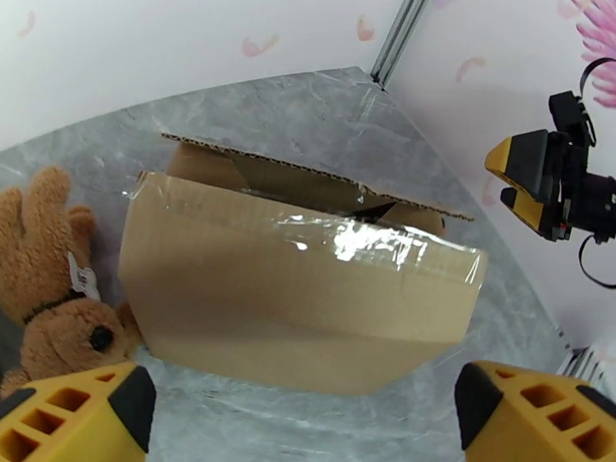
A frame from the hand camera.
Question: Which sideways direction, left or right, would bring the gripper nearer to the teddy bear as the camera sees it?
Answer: left

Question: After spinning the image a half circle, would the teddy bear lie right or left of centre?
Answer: right

